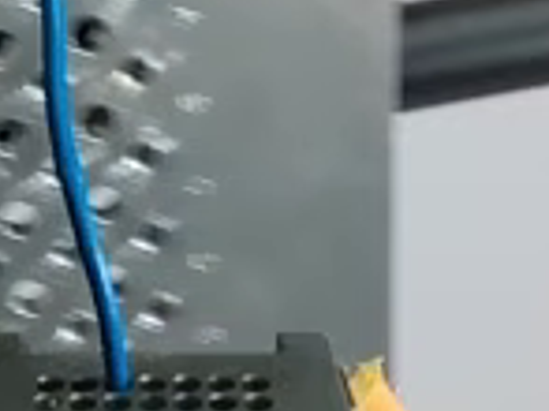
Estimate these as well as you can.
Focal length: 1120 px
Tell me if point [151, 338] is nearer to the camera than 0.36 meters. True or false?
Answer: true
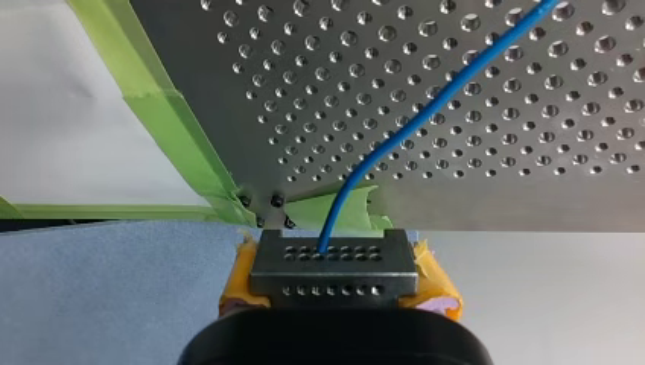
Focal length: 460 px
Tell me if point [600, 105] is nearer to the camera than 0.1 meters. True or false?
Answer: false
